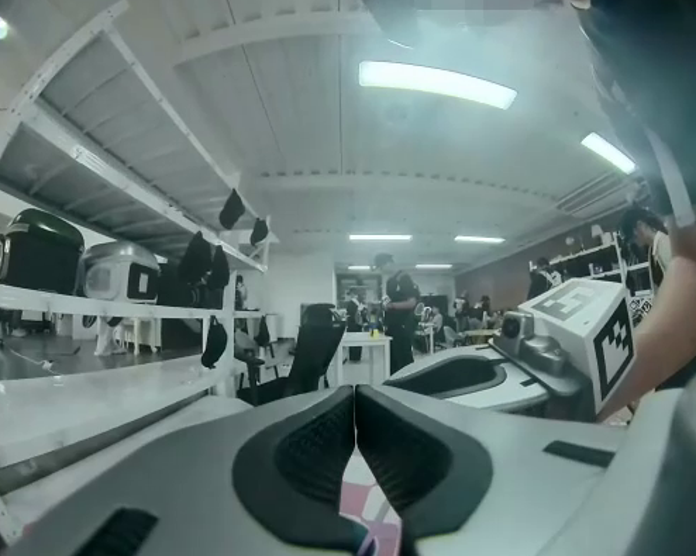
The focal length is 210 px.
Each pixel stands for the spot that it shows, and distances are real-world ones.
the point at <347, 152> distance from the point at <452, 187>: 163cm
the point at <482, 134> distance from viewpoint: 189cm
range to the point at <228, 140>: 193cm
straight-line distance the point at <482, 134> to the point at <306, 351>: 276cm
